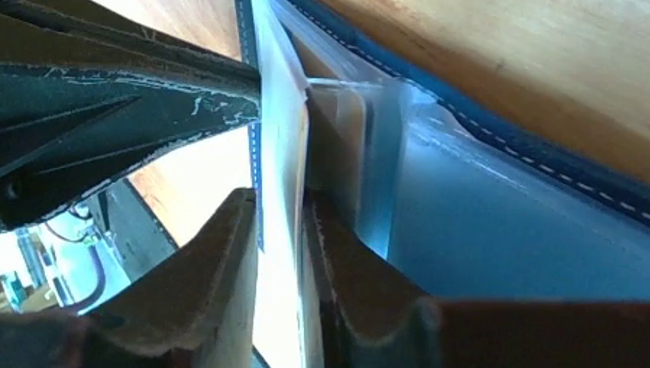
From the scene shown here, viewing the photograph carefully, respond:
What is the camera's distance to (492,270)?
0.387 feet

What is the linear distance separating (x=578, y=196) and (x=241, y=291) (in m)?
0.056

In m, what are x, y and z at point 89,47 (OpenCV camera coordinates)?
(-0.056, -0.032, 0.141)

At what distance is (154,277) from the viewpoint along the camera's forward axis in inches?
3.55

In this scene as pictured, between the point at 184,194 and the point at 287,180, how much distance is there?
163 mm

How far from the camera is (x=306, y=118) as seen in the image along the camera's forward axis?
4.81 inches

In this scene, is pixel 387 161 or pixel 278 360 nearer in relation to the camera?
pixel 387 161

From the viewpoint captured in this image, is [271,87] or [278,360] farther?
[278,360]

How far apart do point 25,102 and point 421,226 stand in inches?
3.90

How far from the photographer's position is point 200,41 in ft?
0.695

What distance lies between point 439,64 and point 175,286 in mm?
68

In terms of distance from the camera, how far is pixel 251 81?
6.69 inches

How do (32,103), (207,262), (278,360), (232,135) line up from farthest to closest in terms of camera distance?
1. (278,360)
2. (232,135)
3. (32,103)
4. (207,262)

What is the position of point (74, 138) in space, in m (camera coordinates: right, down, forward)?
(-0.067, -0.012, 0.161)

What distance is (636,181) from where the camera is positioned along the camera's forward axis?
0.099m

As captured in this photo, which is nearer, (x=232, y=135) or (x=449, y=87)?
(x=449, y=87)

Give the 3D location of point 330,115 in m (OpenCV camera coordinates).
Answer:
(0.001, -0.014, 0.124)

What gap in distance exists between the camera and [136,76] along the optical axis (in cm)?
14.6

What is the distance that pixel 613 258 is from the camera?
0.327ft

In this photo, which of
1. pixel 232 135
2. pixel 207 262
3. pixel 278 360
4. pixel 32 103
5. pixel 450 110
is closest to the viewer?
pixel 207 262

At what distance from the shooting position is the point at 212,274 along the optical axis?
0.090 m

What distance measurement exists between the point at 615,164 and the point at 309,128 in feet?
0.185

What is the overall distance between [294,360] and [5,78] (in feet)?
0.542
